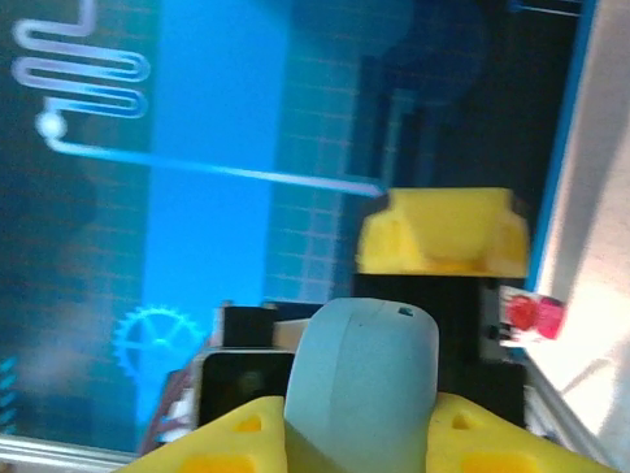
Relative to the camera, the case at [363, 422] sits at a depth of 3.2 inches.
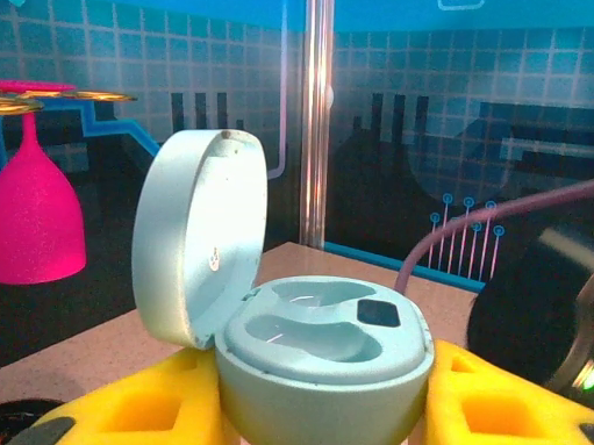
Relative to the camera, the pale blue charging case at [323, 365] sits at a depth of 2.7 inches.
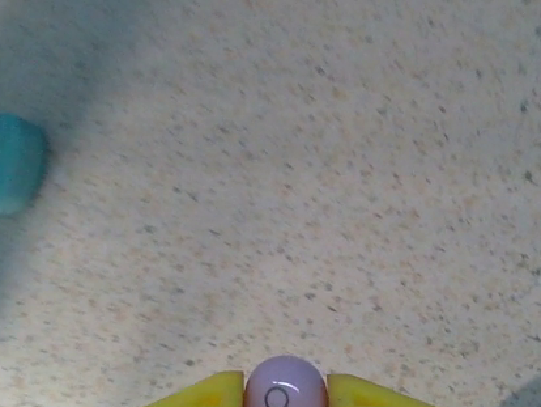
Relative to the camera, the tabletop at [409, 90] sits at a depth of 9.6 inches.
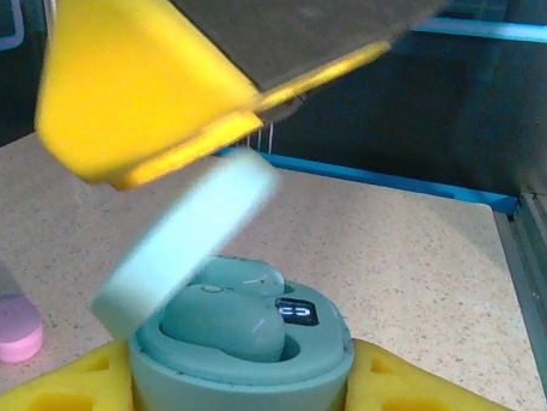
Relative to the camera, the small pink case at [10, 327] sits at a depth of 12.9 inches.
